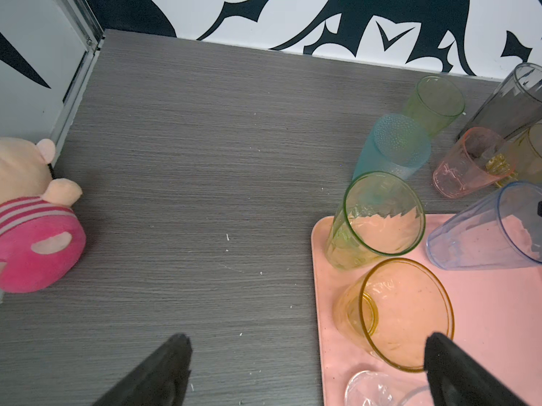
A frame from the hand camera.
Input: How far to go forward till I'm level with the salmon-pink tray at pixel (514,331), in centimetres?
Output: Roughly 18 cm.
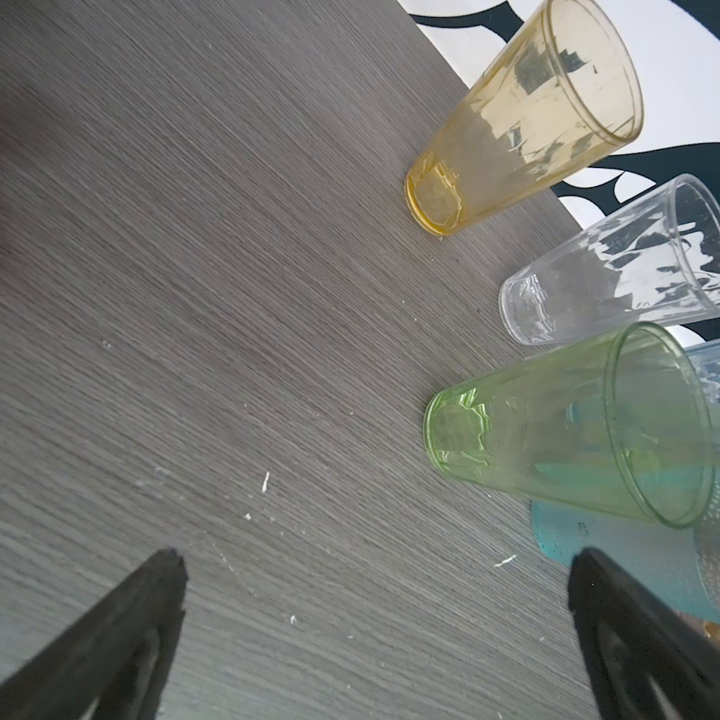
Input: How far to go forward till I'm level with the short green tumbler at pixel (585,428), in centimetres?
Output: Roughly 8 cm.
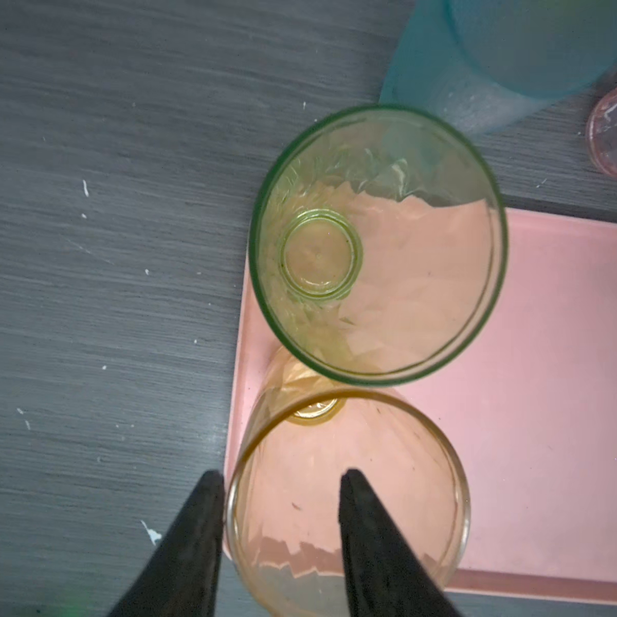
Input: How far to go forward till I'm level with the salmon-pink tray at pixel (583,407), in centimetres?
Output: Roughly 14 cm.
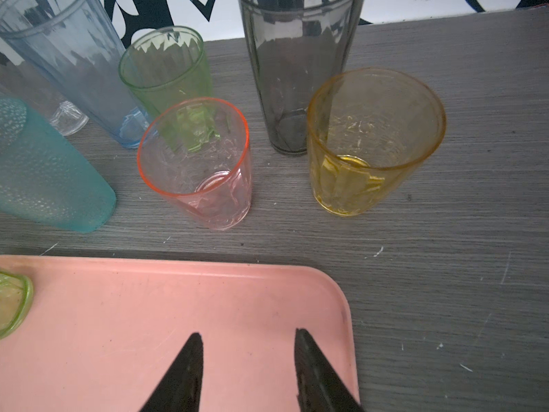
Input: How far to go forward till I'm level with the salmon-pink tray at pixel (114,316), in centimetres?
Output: Roughly 9 cm.
